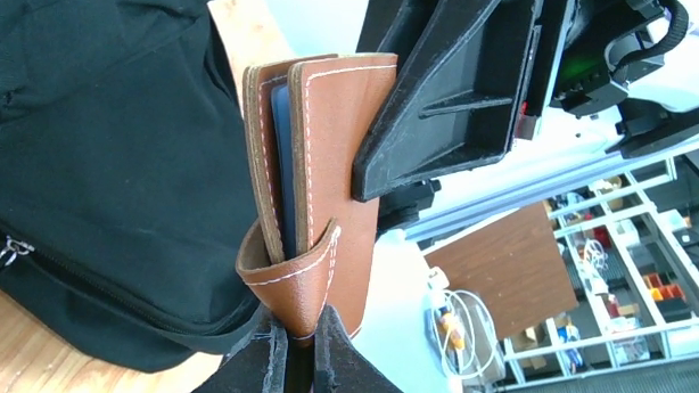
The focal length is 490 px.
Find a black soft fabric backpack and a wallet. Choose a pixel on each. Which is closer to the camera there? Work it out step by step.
Black soft fabric backpack: at (25, 108), depth ≈ 20.8 cm
Wallet: at (340, 86), depth ≈ 13.2 cm
Compare the depths: 13.2 < 20.8
Closer to the camera: wallet
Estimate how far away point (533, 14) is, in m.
0.17
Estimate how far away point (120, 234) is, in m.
0.25
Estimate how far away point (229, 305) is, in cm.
28.9
